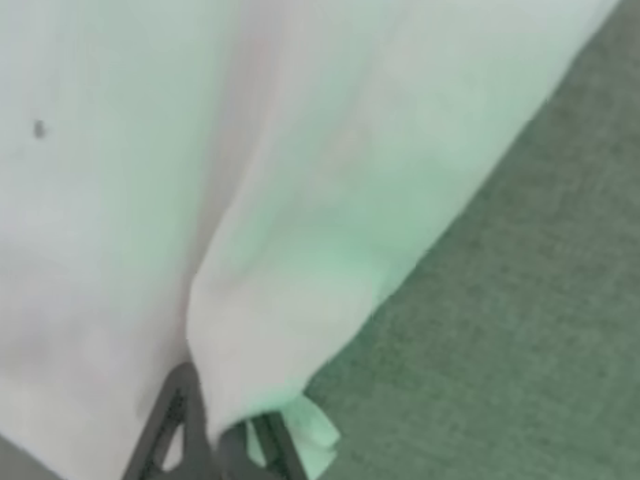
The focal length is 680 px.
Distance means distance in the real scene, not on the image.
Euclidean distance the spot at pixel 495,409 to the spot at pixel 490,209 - 3.2 centimetres
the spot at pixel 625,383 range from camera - 10.7 centimetres
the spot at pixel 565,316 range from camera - 10.6 centimetres
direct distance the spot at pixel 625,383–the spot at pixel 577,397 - 0.7 centimetres
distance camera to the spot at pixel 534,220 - 10.3 centimetres
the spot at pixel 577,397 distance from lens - 10.9 centimetres
